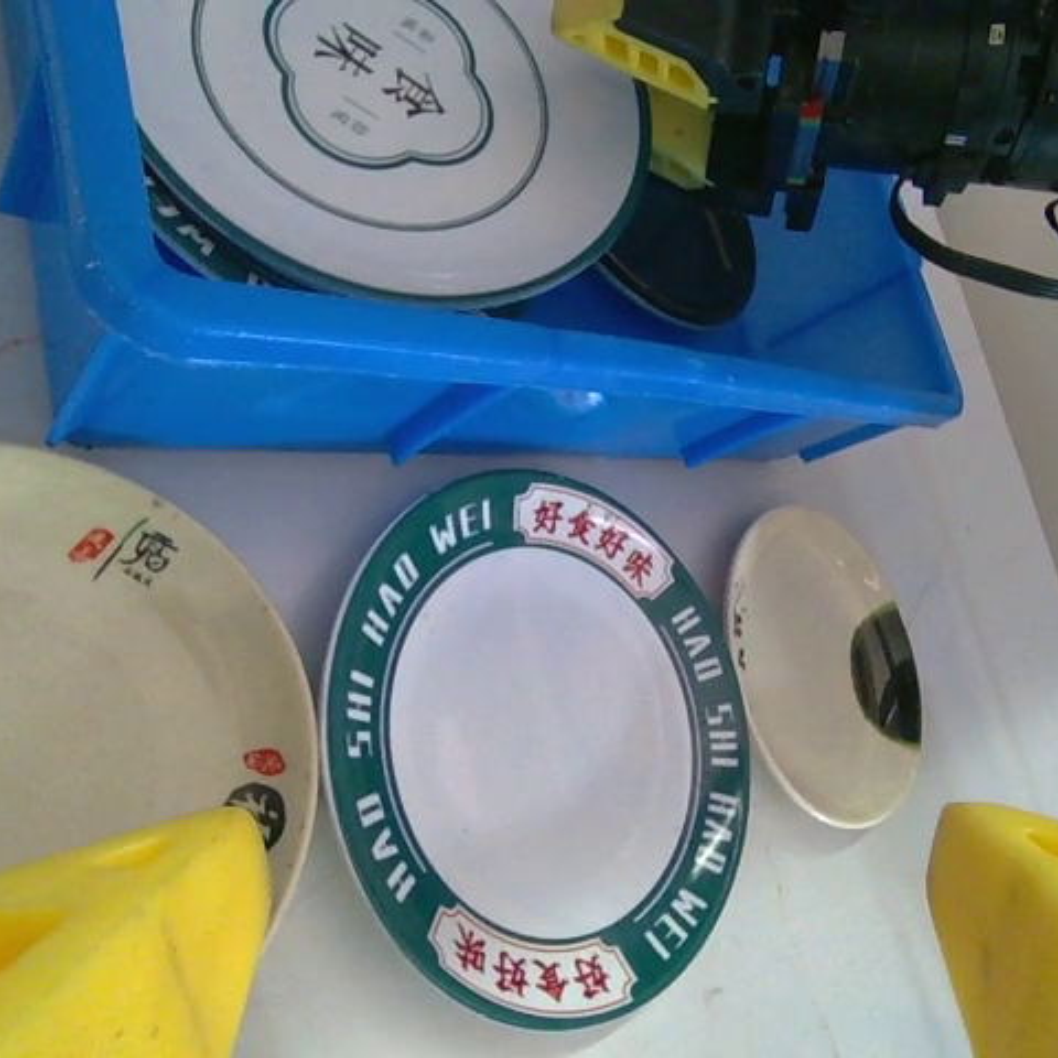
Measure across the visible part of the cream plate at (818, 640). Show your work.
Real span ≈ 14.9 cm
Edges: (784, 507), (867, 825)
Apparent span = √((867 − 784)² + (825 − 507)²) = 329 px
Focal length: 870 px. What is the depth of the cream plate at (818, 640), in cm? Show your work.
Distance from the camera = focal length × real span / apparent span = 870 × 14.9 / 329 = 39.4 cm
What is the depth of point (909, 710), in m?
0.441
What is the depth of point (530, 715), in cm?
29.6
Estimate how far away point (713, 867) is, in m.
0.316
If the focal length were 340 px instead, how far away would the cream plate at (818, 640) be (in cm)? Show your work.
Distance from the camera = focal length × real span / apparent span = 340 × 14.9 / 329 = 15.4 cm
